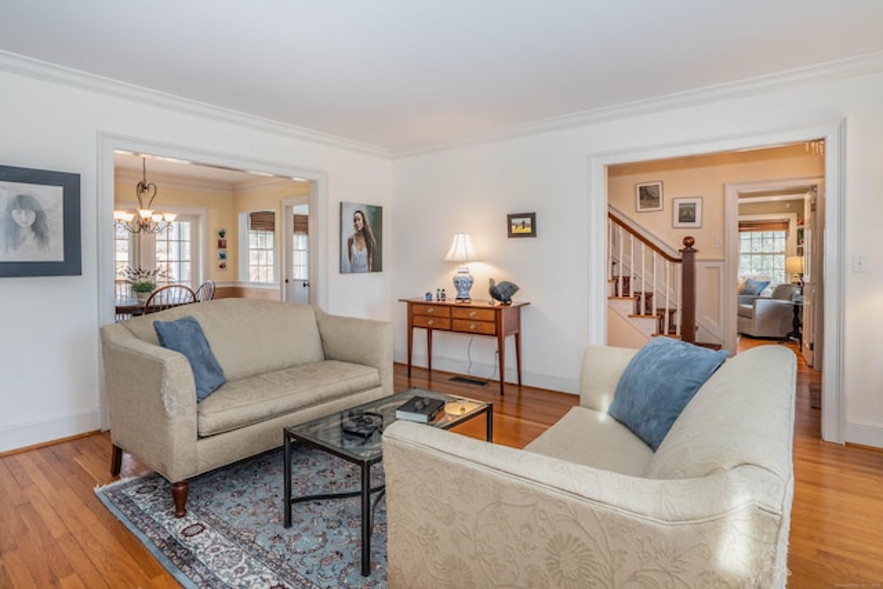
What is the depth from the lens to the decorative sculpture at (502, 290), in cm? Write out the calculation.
Edge pixels: (488, 288), (519, 288)
True size across the view ≈ 27.8 cm
Size in pixels = 519 - 488 = 31 px
Focal length ≈ 480 px
Distance from the camera = focal length * true size / size in pixels = 480 * 27.8 / 31 = 430.5 cm
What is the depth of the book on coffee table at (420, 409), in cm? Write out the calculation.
Edge pixels: (396, 408), (444, 412)
True size across the view ≈ 22.4 cm
Size in pixels = sqrt((444 - 396)^2 + (412 - 408)^2) = 48 px
Distance from the camera = focal length * true size / size in pixels = 480 * 22.4 / 48 = 224.0 cm
